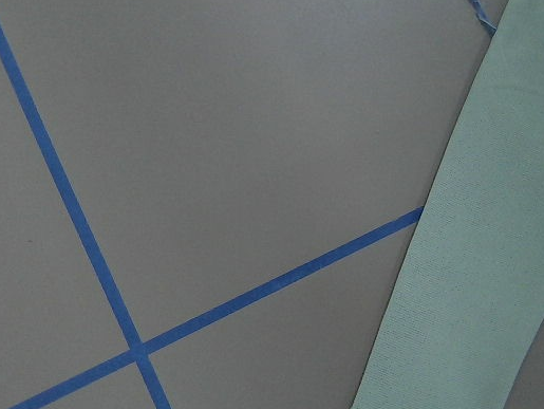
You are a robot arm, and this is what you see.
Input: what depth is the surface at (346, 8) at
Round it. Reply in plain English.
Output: About 44 cm from the camera.
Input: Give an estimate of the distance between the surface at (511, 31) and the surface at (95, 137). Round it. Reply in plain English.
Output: Just about 39 cm.
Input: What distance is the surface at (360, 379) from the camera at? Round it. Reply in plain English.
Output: The surface at (360, 379) sits about 40 cm away.
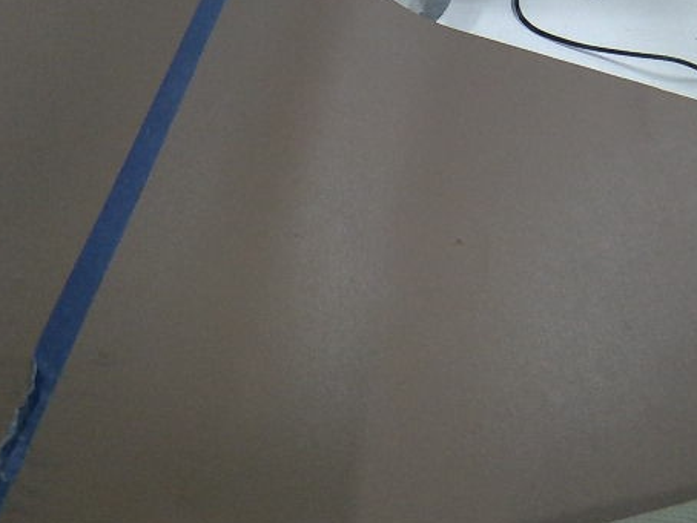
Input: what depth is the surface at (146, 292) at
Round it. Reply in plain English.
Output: About 24 cm from the camera.
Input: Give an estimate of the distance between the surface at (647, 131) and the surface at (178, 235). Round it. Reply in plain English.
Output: Just about 21 cm.
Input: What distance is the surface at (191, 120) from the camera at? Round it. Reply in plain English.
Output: The surface at (191, 120) sits about 28 cm away.
